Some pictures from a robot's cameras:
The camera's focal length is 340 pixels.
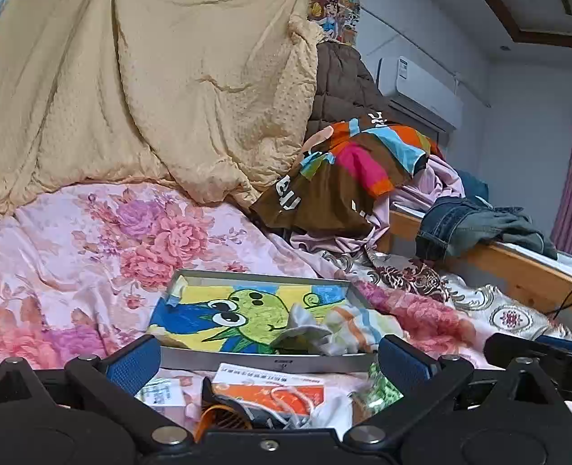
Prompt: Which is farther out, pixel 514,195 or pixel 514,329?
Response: Pixel 514,195 is farther.

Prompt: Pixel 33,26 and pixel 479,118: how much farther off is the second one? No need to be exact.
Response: Depth difference is 74 inches.

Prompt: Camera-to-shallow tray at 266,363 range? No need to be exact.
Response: 16 inches, roughly.

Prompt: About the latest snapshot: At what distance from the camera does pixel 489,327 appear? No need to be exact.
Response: I'd say 18 inches.

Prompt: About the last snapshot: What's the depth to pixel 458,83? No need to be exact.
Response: Somewhere near 92 inches.

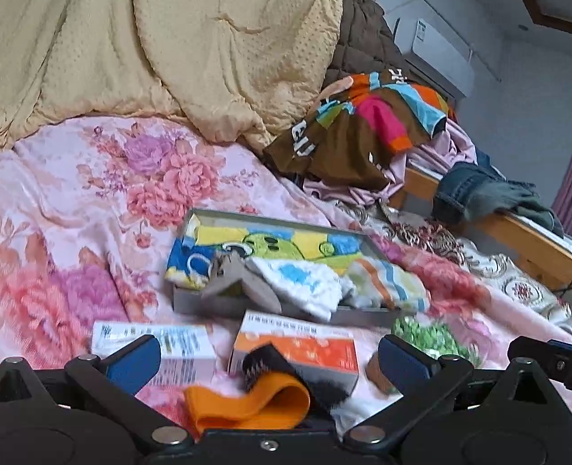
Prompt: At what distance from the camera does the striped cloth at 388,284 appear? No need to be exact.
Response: Its depth is about 18 inches.

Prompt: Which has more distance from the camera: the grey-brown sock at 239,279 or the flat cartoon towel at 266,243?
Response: I think the flat cartoon towel.

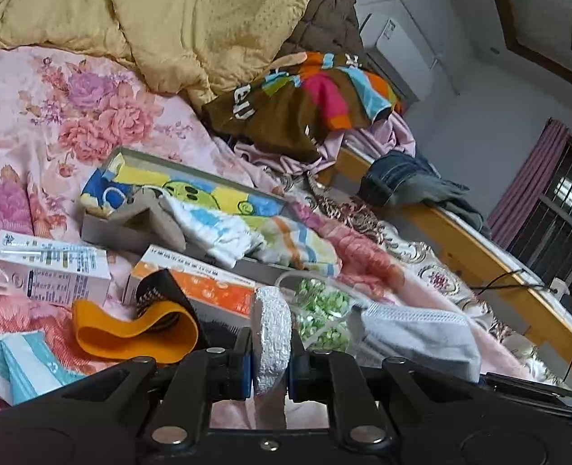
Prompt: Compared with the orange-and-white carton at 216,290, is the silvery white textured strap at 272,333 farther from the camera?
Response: no

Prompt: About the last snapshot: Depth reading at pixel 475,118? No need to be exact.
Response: Depth: 108 inches.

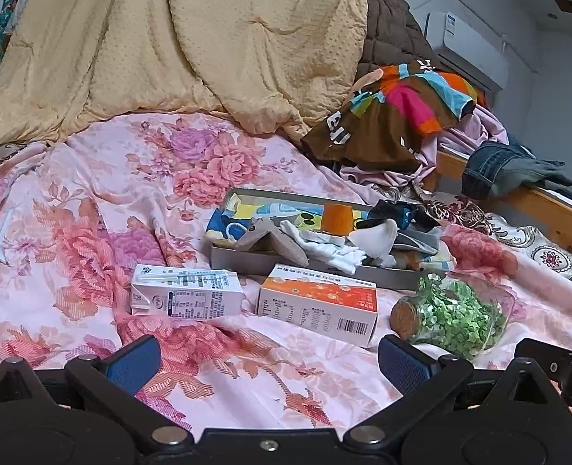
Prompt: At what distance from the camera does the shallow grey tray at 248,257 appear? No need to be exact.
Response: The camera is 17 inches from the shallow grey tray at 248,257.

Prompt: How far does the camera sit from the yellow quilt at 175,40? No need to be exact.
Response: I'd say 36 inches.

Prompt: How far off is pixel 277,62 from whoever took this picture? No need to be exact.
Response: Roughly 42 inches.

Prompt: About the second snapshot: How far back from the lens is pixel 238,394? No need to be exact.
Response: 11 inches or so.

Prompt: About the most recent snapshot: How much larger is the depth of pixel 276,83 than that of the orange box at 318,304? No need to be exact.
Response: Around 28 inches deeper.

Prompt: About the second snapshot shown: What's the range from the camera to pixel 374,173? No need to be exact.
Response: It's about 30 inches away.

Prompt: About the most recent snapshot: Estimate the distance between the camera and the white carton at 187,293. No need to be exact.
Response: Its depth is about 12 inches.

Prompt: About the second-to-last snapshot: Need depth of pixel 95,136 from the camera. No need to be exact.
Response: Its depth is about 23 inches.

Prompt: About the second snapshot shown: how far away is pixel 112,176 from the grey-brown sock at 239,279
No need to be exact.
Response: About 17 inches, straight-line.

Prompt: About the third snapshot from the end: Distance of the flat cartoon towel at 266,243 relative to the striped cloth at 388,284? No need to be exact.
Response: About 9 inches.

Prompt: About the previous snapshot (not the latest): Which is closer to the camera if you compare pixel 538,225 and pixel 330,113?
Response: Pixel 330,113 is in front.

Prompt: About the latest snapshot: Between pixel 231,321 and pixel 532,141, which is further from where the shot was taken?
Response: Pixel 532,141 is more distant.

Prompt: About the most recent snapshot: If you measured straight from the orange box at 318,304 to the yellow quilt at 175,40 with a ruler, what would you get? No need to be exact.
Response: I'd say 39 inches.

